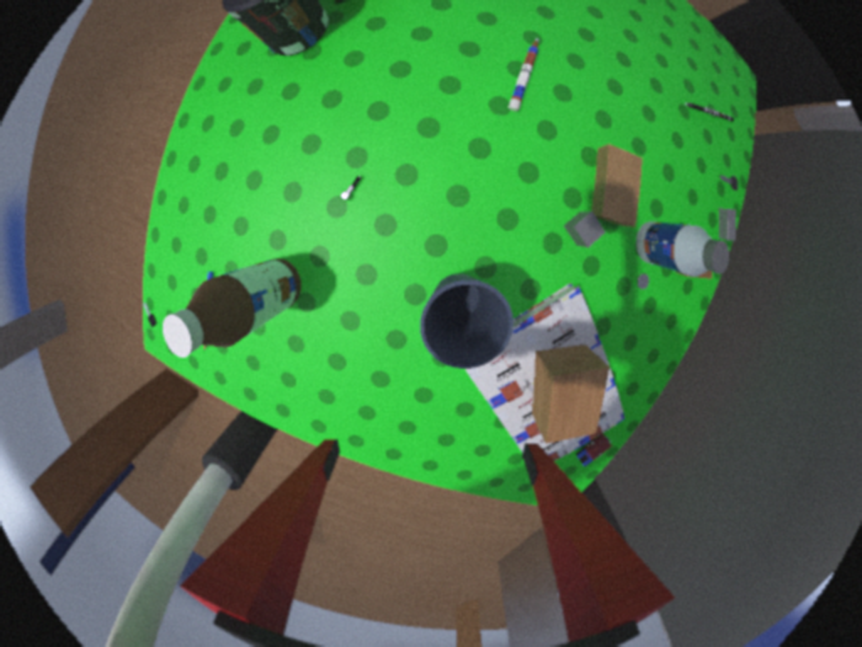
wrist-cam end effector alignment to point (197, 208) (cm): left: 28.6, up: 15.1
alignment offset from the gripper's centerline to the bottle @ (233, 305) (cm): left: 14.5, up: 5.5
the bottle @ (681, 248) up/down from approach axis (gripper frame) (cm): up: 10.4
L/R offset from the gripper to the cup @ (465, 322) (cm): right: 3.1
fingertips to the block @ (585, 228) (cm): 24.0
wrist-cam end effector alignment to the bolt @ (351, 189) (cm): left: 7.9, up: 14.1
